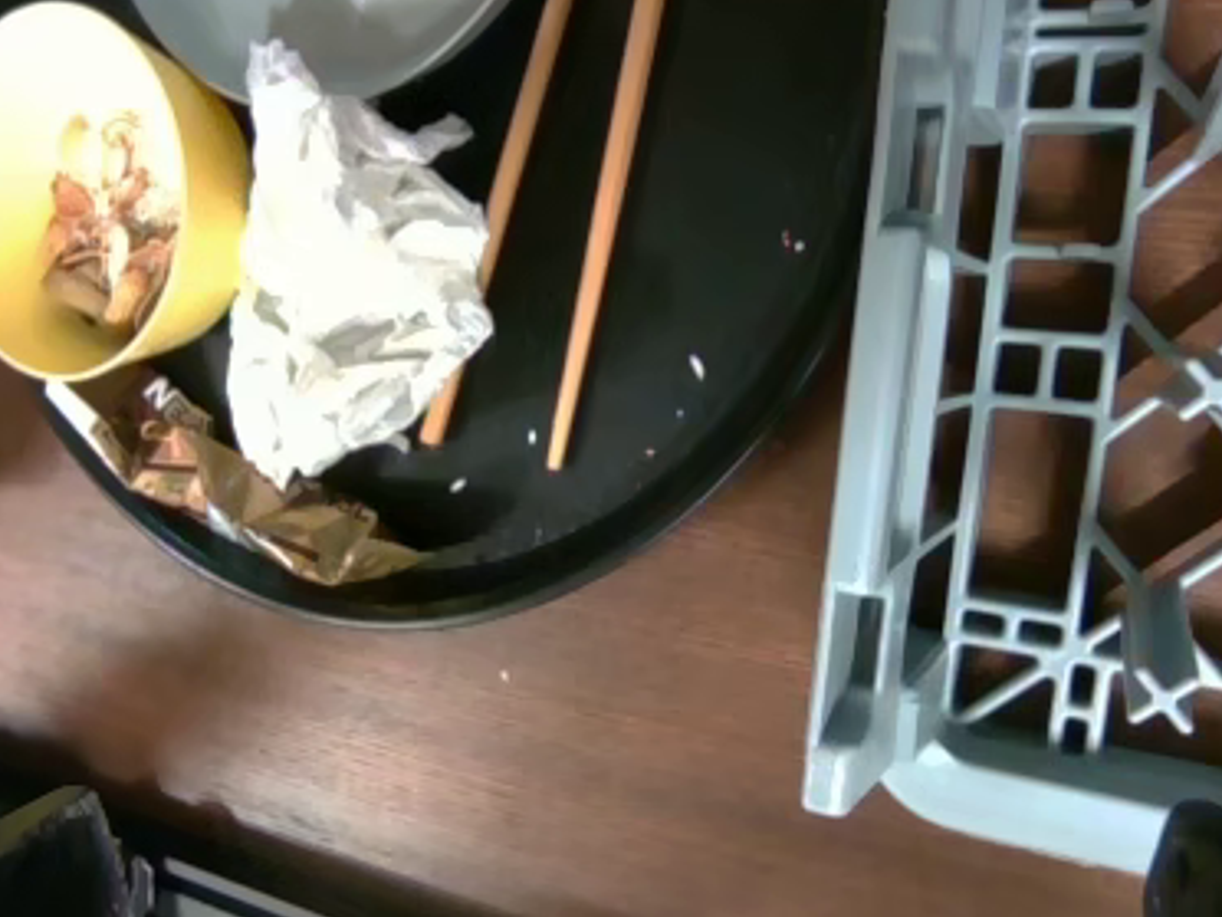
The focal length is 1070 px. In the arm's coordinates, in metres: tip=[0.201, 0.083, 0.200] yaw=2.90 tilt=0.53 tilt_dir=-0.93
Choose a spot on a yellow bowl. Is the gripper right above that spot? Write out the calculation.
Yellow bowl: at (54, 67)
Where the gripper would land: (880, 588)
Offset right in the image ≈ -0.298 m
Offset up in the image ≈ 0.143 m
Image right, in the arm's axes = (cos(yaw), sin(yaw)) = (cos(2.90), sin(2.90)) = (-0.971, 0.239)
Image up, in the arm's axes = (-sin(yaw), cos(yaw)) = (-0.239, -0.971)
Move = offset right × image right + offset up × image up = -0.298 × (-0.971, 0.239) + 0.143 × (-0.239, -0.971) = (0.255, -0.210) m
Target = tip + move = (0.201, 0.083) + (0.255, -0.210) = (0.456, -0.127) m
Length of the move = √(0.255² + (-0.210)²) = 0.330 m
Lined up (within 0.02 m)? 0.330 ≥ 0.02, so no
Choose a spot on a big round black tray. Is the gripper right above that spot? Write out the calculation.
Big round black tray: at (747, 195)
Where the gripper would land: (880, 588)
Offset right in the image ≈ -0.056 m
Offset up in the image ≈ 0.088 m
Image right, in the arm's axes = (cos(yaw), sin(yaw)) = (cos(2.90), sin(2.90)) = (-0.971, 0.239)
Image up, in the arm's axes = (-sin(yaw), cos(yaw)) = (-0.239, -0.971)
Move = offset right × image right + offset up × image up = -0.056 × (-0.971, 0.239) + 0.088 × (-0.239, -0.971) = (0.033, -0.099) m
Target = tip + move = (0.201, 0.083) + (0.033, -0.099) = (0.234, -0.016) m
Length of the move = √(0.033² + (-0.099)²) = 0.104 m
Lined up (within 0.02 m)? 0.104 ≥ 0.02, so no
